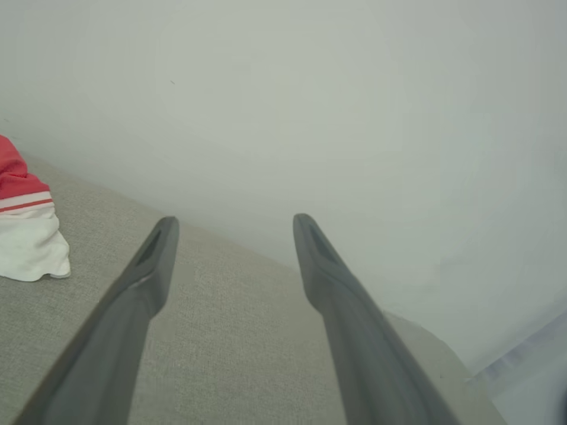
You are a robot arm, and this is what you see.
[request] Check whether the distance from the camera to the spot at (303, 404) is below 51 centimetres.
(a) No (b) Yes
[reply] (b) Yes
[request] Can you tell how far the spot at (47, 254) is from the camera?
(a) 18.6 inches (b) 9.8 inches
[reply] (b) 9.8 inches
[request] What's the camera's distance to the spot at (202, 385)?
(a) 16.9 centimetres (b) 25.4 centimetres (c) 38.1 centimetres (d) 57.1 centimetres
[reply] (b) 25.4 centimetres
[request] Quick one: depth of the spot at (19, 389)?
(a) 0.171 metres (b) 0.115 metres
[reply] (a) 0.171 metres
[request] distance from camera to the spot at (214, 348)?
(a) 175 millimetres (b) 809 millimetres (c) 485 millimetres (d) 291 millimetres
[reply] (d) 291 millimetres
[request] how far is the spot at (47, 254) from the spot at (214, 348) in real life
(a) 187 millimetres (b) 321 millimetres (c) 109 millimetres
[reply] (a) 187 millimetres
